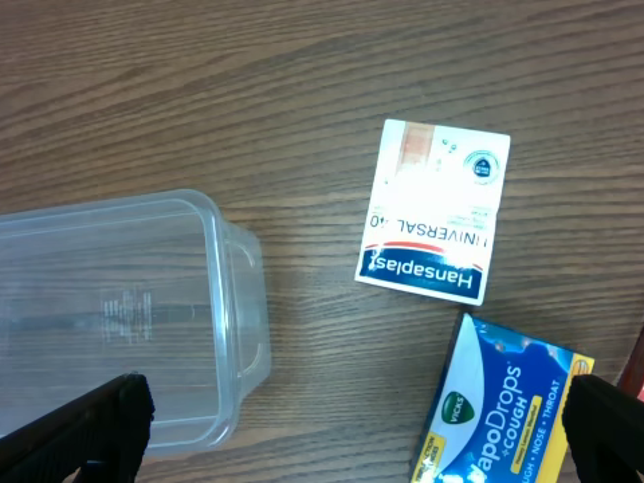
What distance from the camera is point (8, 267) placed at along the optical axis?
367 millimetres

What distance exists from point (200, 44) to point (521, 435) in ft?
1.19

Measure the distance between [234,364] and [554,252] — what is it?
21.7 centimetres

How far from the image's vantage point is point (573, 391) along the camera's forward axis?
0.09 meters

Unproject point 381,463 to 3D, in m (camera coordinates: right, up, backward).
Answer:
(0.041, -0.152, -0.295)

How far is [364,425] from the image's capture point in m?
0.30

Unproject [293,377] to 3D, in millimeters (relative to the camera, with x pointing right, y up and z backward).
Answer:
(-20, -97, -313)

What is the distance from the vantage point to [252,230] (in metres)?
0.33

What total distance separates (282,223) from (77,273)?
171 mm

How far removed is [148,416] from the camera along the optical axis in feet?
0.32

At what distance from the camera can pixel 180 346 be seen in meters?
0.33

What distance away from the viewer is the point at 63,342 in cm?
35.2

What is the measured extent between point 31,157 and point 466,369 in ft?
1.24

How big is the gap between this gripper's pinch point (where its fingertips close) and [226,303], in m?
0.14

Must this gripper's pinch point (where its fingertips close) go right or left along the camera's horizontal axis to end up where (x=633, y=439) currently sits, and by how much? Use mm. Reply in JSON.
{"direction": "right", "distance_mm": 45}

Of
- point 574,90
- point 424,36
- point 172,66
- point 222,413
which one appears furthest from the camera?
point 172,66

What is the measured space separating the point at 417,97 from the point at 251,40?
0.14 metres

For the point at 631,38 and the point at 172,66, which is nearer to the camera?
the point at 631,38

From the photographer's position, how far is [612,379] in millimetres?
269

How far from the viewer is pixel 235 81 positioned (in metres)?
0.34

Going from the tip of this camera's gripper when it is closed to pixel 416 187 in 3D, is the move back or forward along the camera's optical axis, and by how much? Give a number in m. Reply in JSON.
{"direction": "forward", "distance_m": 0.174}

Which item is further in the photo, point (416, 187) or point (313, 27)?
point (313, 27)

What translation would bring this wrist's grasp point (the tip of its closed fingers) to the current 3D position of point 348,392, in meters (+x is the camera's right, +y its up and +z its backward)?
(0.012, -0.071, -0.210)

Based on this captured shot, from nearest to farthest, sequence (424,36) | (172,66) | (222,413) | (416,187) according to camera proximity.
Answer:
(222,413)
(416,187)
(424,36)
(172,66)

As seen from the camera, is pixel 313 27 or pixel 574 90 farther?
pixel 313 27

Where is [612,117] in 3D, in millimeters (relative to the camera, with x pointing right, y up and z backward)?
(199, 85, -283)

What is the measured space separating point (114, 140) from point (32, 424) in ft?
1.08
